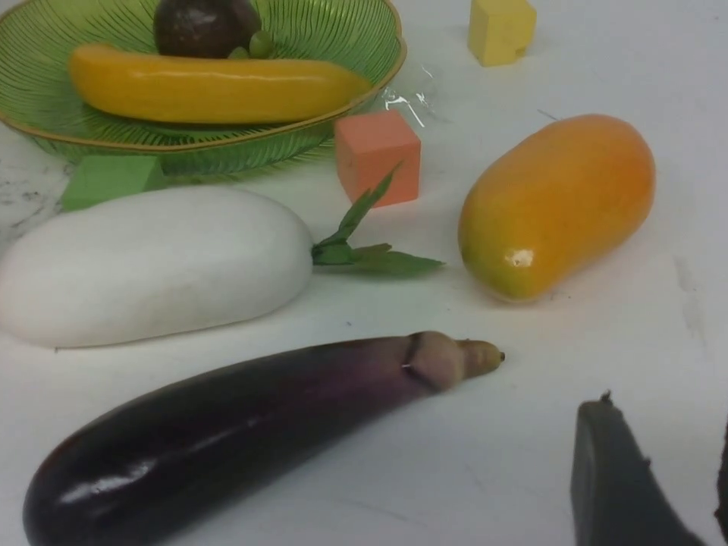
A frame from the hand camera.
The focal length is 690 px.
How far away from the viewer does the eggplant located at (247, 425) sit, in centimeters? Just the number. 21.1
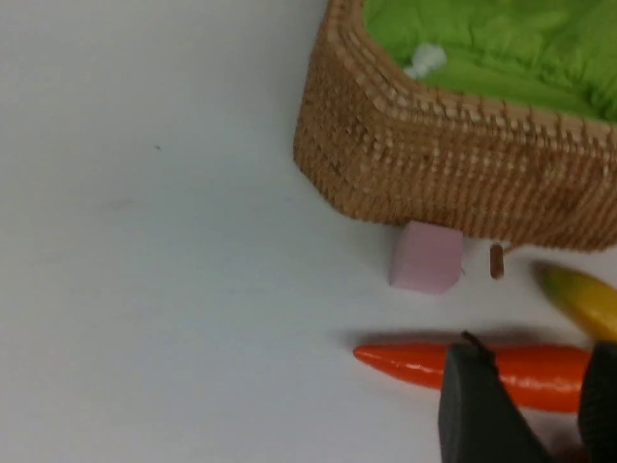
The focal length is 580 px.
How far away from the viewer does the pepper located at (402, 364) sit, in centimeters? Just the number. 33.7
